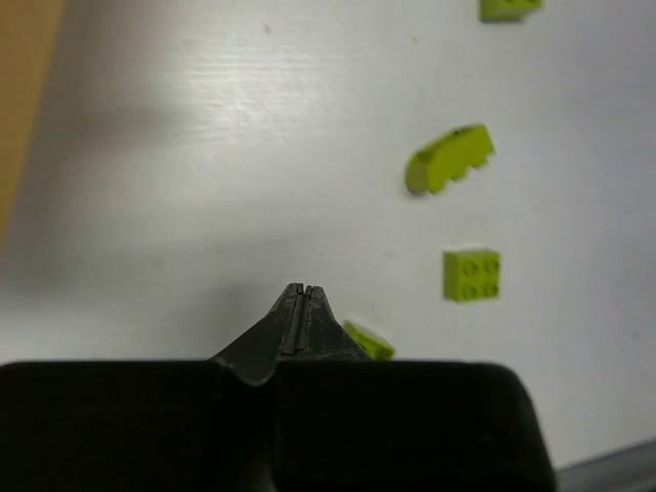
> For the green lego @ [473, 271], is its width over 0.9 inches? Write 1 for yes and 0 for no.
1
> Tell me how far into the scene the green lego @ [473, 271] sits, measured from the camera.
26.3 centimeters
